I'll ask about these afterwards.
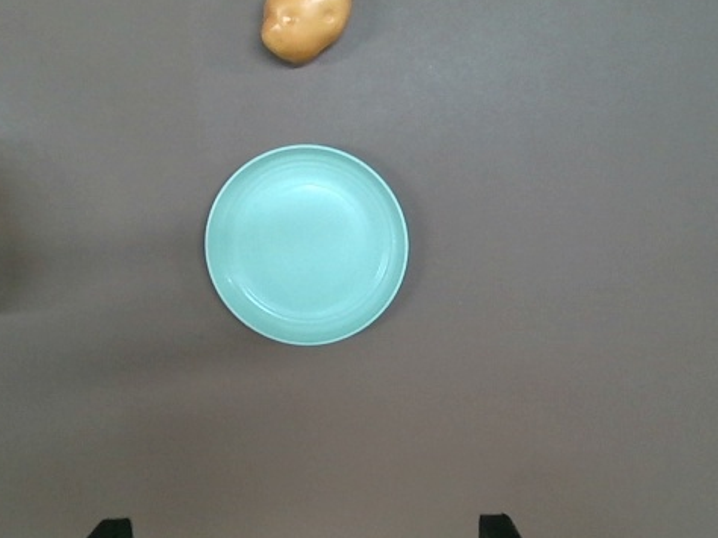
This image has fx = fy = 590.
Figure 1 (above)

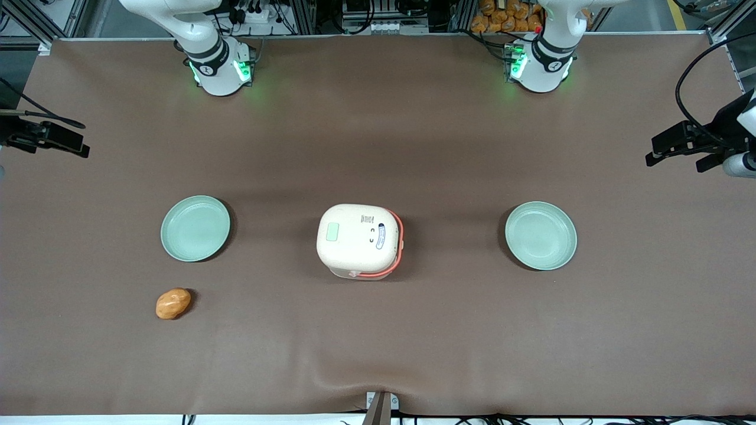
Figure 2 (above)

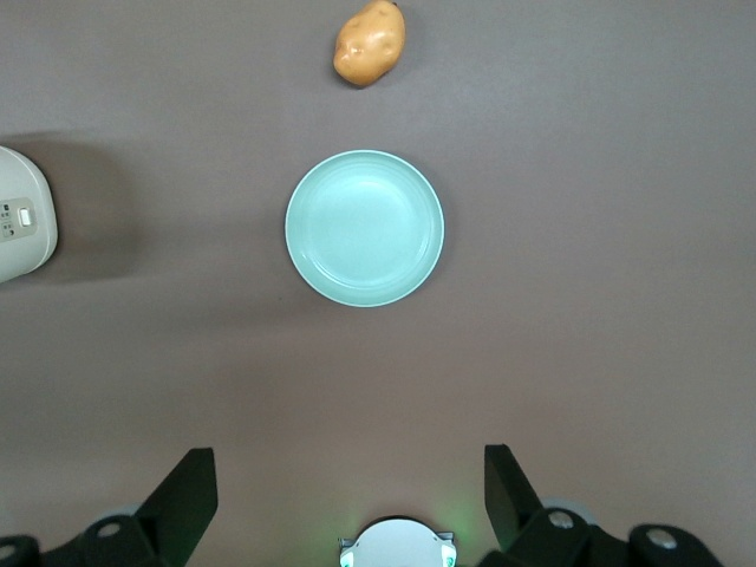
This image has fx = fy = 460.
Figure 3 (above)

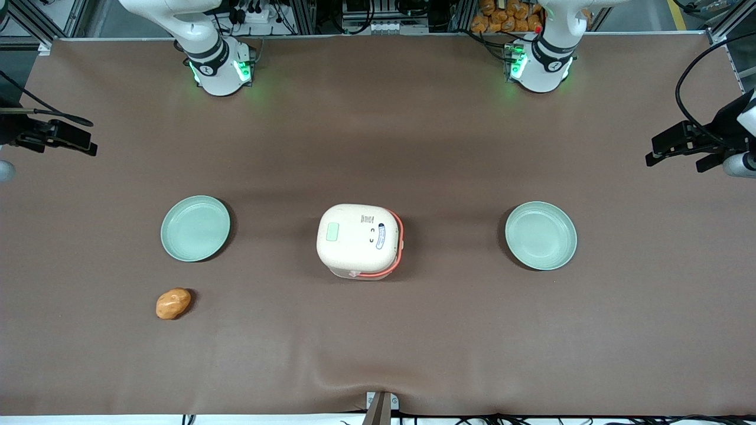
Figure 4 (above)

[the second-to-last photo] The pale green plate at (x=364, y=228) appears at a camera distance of 581 millimetres.
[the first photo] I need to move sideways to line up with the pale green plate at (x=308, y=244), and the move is 33 millimetres to the left.
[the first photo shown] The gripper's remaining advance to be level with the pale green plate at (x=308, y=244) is 439 millimetres.
